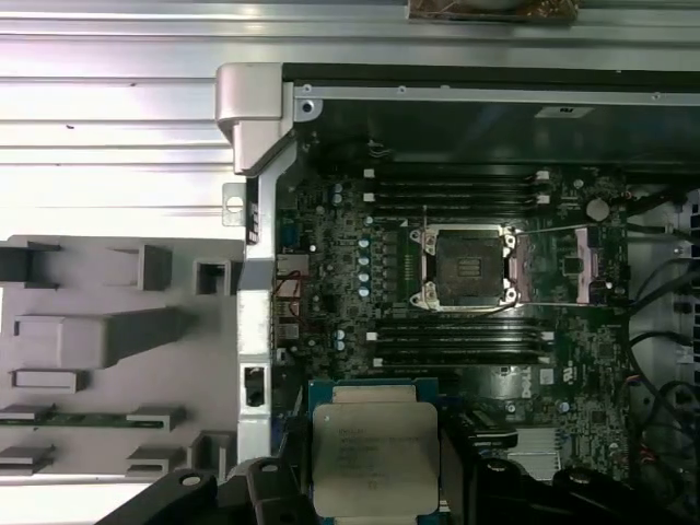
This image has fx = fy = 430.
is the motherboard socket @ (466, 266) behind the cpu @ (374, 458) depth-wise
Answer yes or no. Yes
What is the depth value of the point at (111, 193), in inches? Close to 15.3in.
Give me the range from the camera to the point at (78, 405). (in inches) It's about 14.7in away.
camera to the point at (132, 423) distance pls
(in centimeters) I'd estimate 35.8cm.
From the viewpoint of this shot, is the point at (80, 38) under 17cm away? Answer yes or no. No
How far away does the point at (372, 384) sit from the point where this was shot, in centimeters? It's about 15.0cm away.
